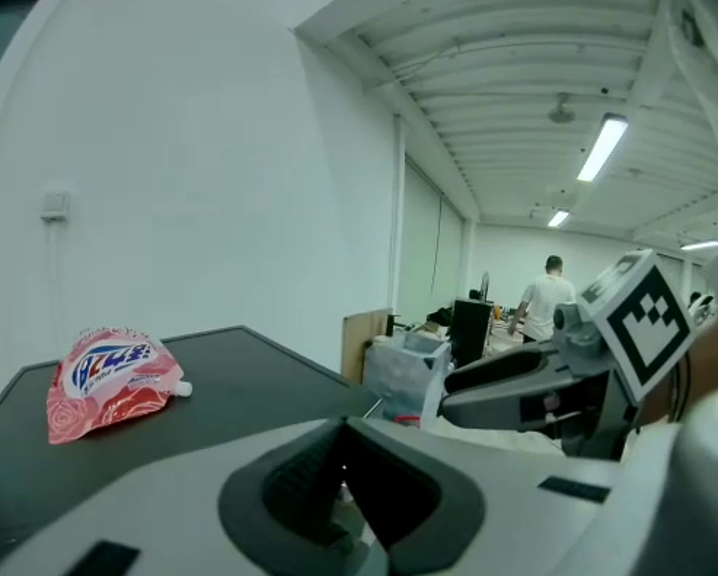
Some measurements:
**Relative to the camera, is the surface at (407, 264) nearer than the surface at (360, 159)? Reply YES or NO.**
NO

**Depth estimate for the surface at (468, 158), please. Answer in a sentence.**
Seen from the camera, the surface at (468, 158) lies at a depth of 2.62 m.

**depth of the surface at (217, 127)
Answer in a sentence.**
From where the picture was taken, the surface at (217, 127) is about 0.66 m away.

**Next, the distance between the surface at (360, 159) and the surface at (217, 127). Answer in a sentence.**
The distance of the surface at (360, 159) from the surface at (217, 127) is about 0.93 m.

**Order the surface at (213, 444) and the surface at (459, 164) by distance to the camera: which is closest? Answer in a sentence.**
Of the surface at (213, 444) and the surface at (459, 164), the shallower in depth is the surface at (213, 444).

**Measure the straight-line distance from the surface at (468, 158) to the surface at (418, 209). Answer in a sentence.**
The surface at (468, 158) and the surface at (418, 209) are 1.08 m apart.

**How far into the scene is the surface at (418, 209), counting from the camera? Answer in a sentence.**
The estimated depth of the surface at (418, 209) from the camera is 2.58 m.

